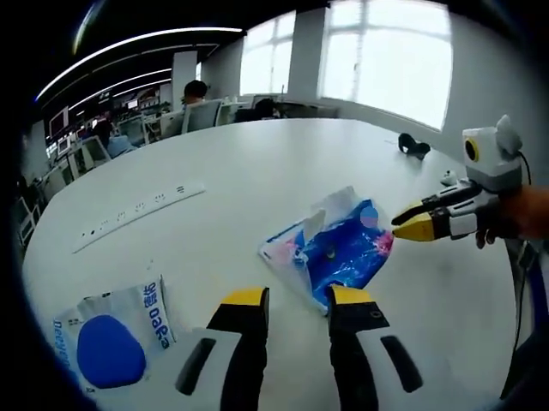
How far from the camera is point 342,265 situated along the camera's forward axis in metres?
0.168

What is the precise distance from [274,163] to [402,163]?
0.437 m

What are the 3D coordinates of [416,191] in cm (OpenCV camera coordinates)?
(29.0, -4.7, 35.2)

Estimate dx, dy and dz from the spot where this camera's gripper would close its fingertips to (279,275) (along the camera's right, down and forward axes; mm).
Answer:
(-10, 11, 43)

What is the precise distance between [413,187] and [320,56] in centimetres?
258.2

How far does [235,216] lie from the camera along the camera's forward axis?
23.5 cm

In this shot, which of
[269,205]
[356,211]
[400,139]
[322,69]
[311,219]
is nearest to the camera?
[311,219]

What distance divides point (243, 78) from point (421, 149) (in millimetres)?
4230

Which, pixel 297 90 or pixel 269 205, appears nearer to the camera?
pixel 269 205

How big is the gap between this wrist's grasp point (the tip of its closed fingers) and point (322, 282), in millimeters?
43

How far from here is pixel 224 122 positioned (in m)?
2.250

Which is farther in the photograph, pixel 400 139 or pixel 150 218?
pixel 400 139

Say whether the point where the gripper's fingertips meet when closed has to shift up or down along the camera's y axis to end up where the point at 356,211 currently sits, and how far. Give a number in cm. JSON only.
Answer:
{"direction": "up", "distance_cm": 5.1}

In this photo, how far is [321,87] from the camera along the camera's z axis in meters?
2.128

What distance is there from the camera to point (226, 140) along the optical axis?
535 mm

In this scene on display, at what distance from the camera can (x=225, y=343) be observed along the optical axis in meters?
0.048

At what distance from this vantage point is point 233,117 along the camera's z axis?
2.271m

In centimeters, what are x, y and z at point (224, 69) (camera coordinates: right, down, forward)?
(-184.6, -385.0, 355.7)

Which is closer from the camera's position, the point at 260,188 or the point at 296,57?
the point at 260,188

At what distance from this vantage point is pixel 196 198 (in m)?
0.262

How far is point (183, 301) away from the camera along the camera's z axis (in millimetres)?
130

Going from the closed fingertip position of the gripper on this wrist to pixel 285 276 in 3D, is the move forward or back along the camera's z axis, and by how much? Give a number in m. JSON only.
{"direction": "forward", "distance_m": 0.037}

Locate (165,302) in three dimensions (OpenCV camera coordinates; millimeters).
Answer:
(-107, 77, 111)

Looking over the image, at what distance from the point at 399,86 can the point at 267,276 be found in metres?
2.273

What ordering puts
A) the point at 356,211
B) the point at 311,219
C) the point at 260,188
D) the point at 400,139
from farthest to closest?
the point at 400,139
the point at 260,188
the point at 356,211
the point at 311,219

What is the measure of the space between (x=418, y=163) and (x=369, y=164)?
1.035 ft

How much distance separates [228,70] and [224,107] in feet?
8.033
